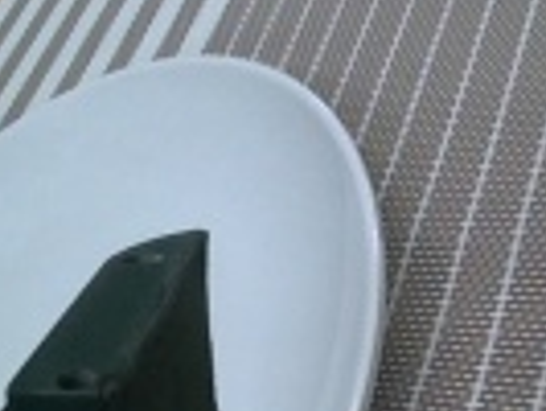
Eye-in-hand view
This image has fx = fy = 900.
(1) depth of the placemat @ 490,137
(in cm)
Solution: 20.3 centimetres
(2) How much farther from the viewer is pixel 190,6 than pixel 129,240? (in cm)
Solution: 6.0 centimetres
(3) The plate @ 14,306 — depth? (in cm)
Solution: 26.7 centimetres
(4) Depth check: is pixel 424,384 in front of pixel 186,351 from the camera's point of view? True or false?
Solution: false
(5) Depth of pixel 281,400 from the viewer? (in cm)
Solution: 18.5 centimetres
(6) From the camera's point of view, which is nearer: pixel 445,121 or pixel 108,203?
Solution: pixel 445,121
